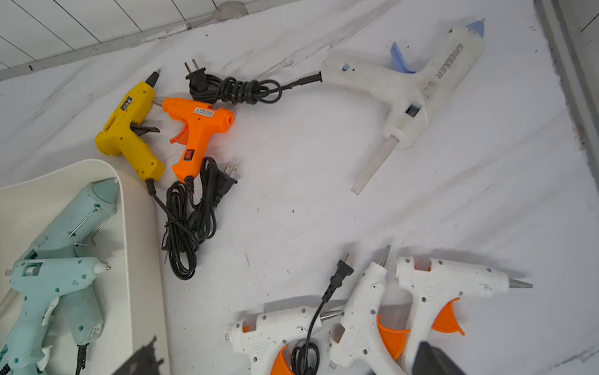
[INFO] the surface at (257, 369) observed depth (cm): 33.6
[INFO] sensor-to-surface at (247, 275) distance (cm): 38.1
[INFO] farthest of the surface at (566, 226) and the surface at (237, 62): surface at (237, 62)
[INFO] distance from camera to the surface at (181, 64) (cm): 46.6
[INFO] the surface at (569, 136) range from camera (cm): 36.0
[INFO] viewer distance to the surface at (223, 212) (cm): 40.4
